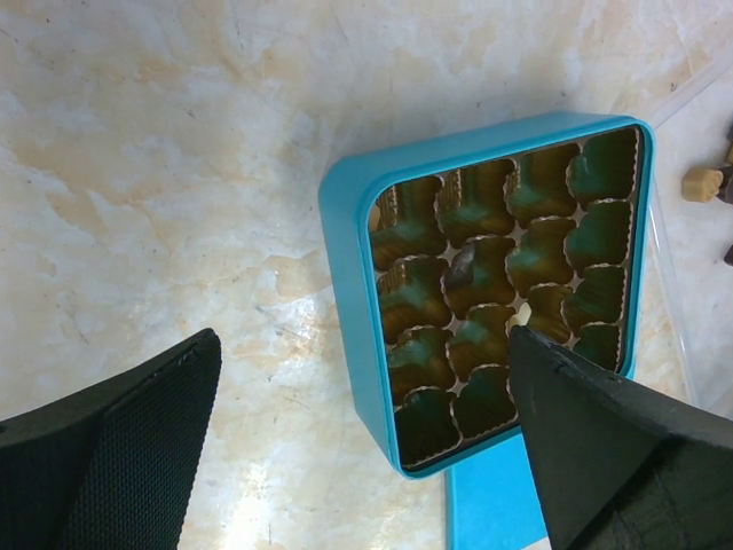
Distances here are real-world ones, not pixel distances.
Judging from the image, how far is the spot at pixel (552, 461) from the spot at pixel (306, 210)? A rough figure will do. Around 191mm, point to point.
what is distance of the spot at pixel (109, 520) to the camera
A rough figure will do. Approximately 84mm.
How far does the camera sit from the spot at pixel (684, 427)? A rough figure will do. Roughly 76mm from the viewpoint.
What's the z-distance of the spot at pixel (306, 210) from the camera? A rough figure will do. That's 271mm.
